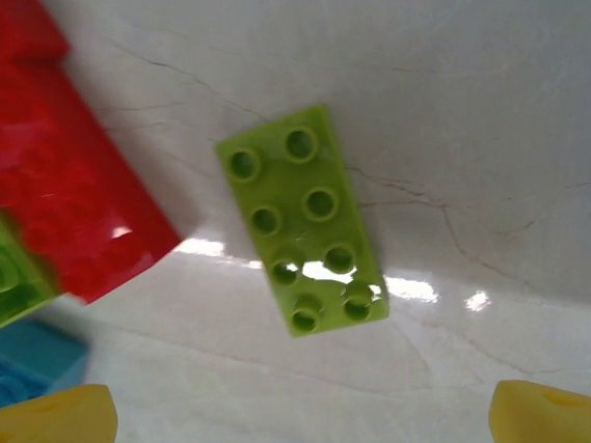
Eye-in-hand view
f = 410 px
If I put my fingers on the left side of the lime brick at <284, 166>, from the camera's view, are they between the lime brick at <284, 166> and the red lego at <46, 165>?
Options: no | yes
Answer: yes
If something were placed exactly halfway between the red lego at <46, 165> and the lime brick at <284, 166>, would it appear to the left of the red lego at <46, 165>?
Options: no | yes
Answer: no
